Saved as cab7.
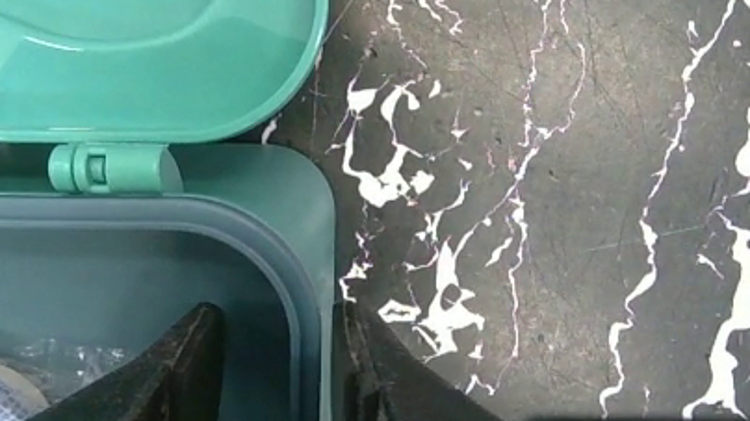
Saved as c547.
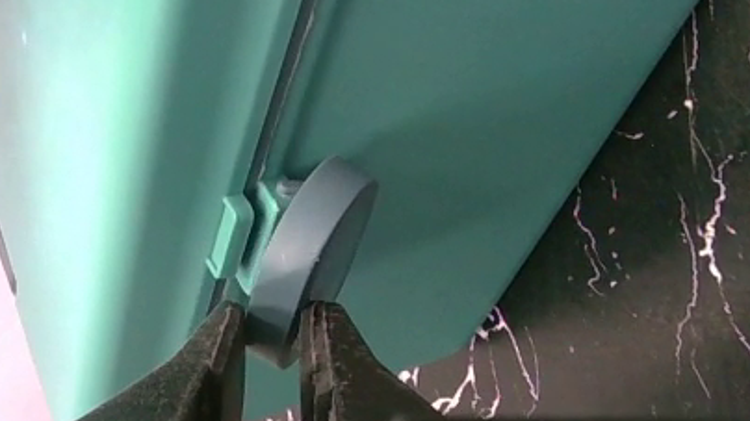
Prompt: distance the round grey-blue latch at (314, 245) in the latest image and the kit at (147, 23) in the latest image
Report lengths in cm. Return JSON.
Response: {"value_cm": 5.0}

